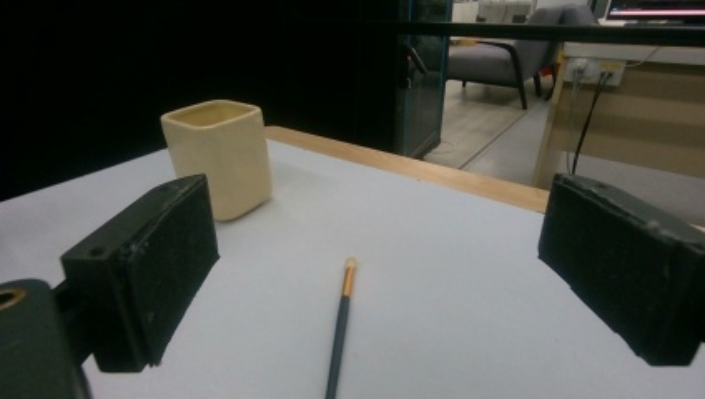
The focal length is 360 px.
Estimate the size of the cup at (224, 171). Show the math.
Real span: about 13.7 cm
Opposite edges: (207, 101), (235, 216)
Span in pixels = sqrt((235 - 207)^2 + (216 - 101)^2) = 118 px
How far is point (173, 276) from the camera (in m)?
0.074
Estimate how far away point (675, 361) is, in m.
0.066
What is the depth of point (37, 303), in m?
0.054
